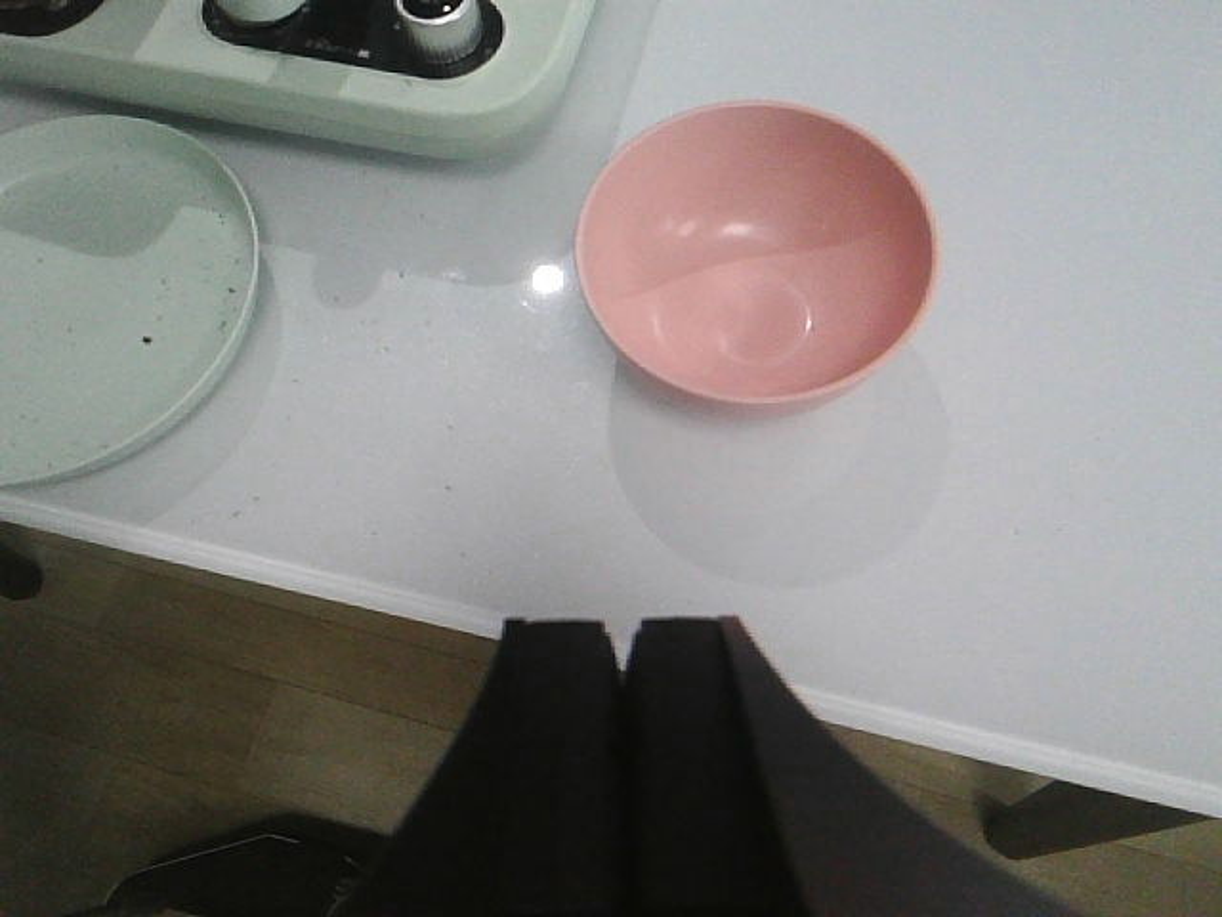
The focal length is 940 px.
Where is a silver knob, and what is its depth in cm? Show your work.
Location: (443, 42)
Endpoints: (403, 32), (482, 32)
Span in the image = 482 - 403 = 79 px
Actual span ≈ 3.2 cm
Distance = focal length * actual span / span in the image = 940 * 3.2 / 79 = 38.1 cm
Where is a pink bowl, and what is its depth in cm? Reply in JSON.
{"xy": [757, 256], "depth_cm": 40.9}
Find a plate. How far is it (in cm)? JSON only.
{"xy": [128, 237], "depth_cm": 43.3}
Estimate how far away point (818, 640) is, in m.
0.354
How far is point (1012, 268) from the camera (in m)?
0.411
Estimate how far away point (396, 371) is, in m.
0.406
